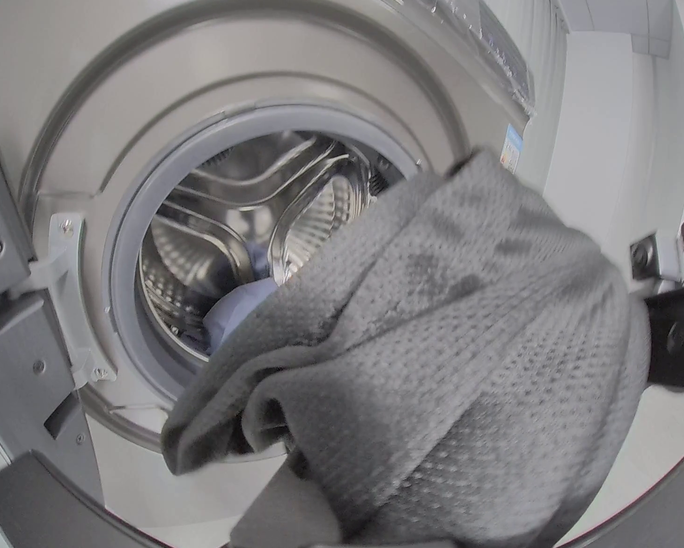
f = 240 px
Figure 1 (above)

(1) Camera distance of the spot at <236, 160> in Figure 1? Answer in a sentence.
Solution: The spot at <236, 160> in Figure 1 sits about 37.3 cm away.
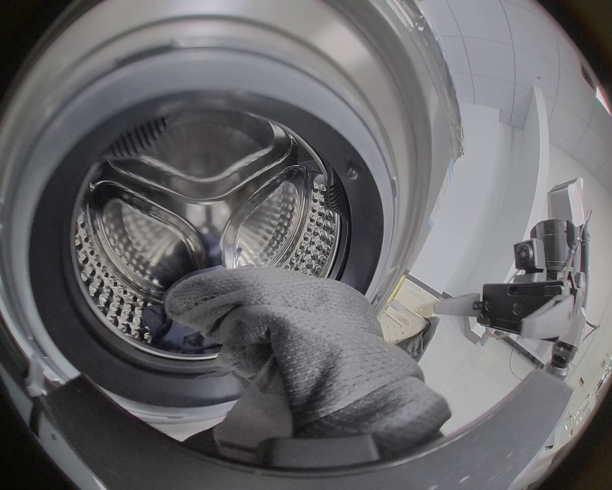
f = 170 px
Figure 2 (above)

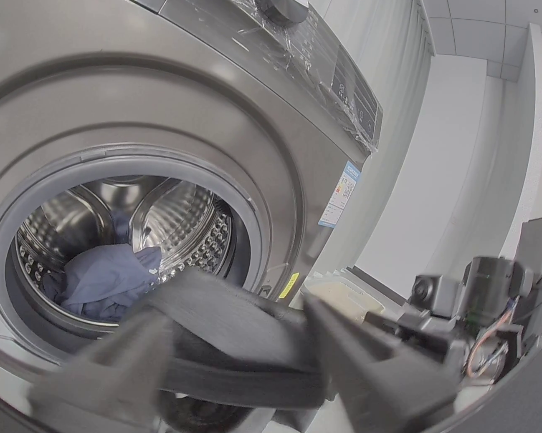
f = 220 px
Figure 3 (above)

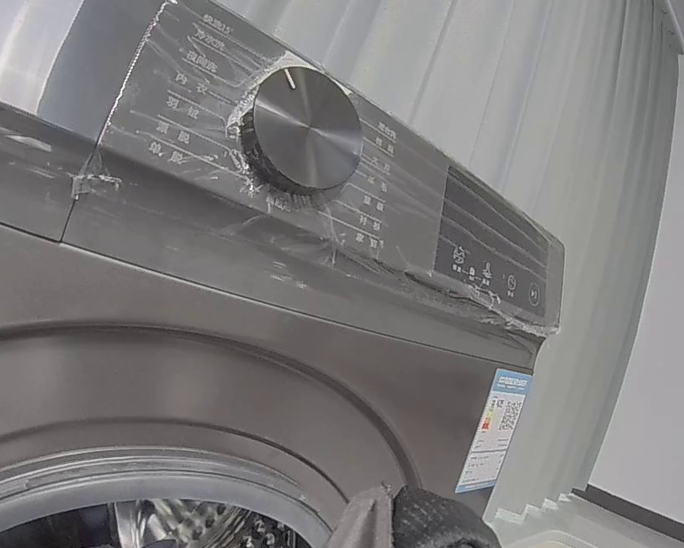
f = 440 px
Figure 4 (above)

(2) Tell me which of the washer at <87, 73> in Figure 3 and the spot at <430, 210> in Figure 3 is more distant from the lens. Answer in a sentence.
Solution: I'd go with the spot at <430, 210> in Figure 3.
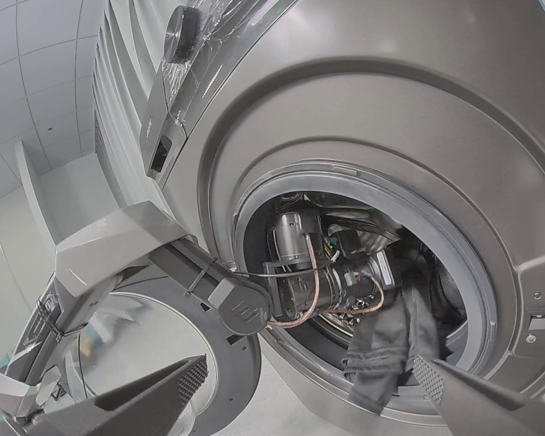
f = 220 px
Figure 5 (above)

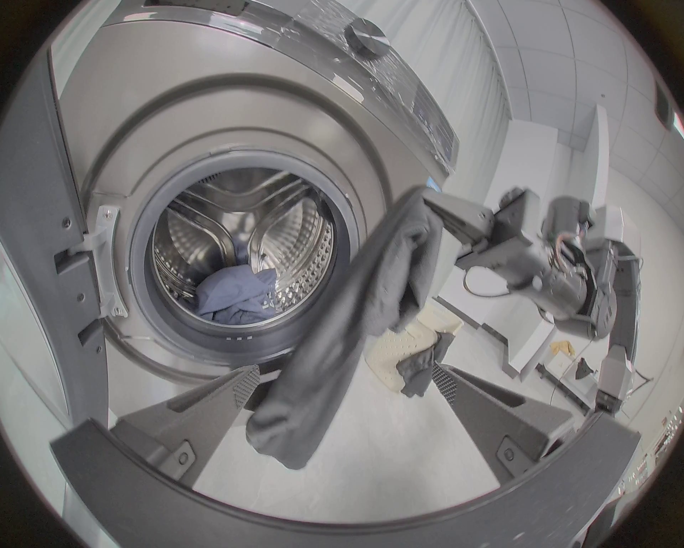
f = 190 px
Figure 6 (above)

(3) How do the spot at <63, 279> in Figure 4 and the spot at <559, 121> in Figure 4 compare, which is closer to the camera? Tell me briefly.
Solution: The spot at <63, 279> in Figure 4.
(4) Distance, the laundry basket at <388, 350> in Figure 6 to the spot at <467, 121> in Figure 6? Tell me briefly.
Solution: Somewhere around 172.2 cm.
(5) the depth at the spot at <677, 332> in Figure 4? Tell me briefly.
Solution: Somewhere near 185.9 cm.
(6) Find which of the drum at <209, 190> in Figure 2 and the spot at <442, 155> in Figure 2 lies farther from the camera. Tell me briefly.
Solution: The drum at <209, 190> in Figure 2, I'd say.
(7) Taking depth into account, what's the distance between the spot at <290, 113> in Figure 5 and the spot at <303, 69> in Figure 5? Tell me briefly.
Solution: Looks like 3.6 cm.
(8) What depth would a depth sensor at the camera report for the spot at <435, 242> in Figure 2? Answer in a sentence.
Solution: It's 181.0 cm away.
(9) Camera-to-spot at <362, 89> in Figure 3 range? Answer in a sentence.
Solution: I'd say 27.3 cm.
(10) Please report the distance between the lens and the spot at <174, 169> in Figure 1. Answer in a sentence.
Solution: Its depth is about 11.9 cm.
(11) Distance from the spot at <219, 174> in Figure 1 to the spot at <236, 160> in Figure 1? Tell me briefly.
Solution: ~3.8 cm
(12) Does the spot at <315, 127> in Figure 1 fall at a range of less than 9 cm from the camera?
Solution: no
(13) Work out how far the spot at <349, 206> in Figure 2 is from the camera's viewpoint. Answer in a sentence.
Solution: I'd say 17.2 cm.
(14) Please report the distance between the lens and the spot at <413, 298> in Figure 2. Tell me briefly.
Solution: Estimated at 72.4 cm.
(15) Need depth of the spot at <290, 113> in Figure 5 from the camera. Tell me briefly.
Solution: 16.2 cm, roughly.
